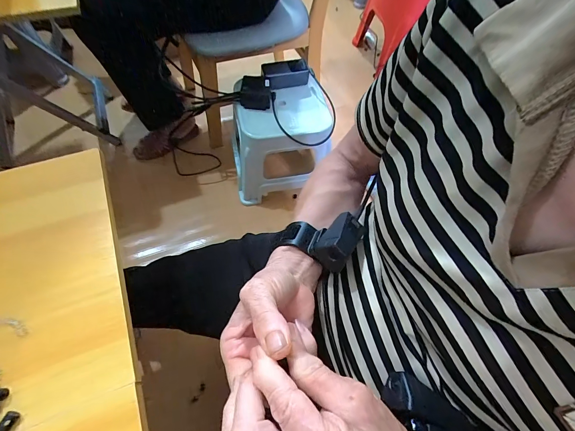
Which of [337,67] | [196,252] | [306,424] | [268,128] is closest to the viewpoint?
[306,424]

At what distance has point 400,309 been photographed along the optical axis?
10.57 inches

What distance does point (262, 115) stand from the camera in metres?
0.775

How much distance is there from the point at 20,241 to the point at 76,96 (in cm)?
116.2

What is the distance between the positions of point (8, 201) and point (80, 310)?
179 millimetres

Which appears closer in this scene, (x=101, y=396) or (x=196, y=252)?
(x=101, y=396)

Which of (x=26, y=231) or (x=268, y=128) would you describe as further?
(x=268, y=128)

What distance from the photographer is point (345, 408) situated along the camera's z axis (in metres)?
0.167

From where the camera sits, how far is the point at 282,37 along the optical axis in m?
0.977

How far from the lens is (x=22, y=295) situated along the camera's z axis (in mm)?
288

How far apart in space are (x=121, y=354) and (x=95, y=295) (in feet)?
0.225

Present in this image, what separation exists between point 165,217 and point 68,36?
3.777 ft

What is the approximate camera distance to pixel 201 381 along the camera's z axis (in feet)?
2.269

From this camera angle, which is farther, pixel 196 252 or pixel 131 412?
pixel 196 252

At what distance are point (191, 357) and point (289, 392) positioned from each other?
641 millimetres

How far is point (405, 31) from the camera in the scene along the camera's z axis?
107.6cm

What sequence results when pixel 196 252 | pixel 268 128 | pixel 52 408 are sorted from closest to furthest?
pixel 52 408, pixel 196 252, pixel 268 128

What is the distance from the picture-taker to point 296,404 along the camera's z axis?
0.160 metres

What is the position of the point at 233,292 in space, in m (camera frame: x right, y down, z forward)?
(-0.093, 0.132, 0.490)

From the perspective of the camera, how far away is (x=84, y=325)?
0.916 feet

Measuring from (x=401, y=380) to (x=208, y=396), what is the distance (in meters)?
0.605

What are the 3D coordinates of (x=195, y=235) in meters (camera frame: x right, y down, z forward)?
(-0.289, 0.063, 0.898)

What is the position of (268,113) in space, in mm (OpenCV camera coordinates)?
(-51, -276, 776)
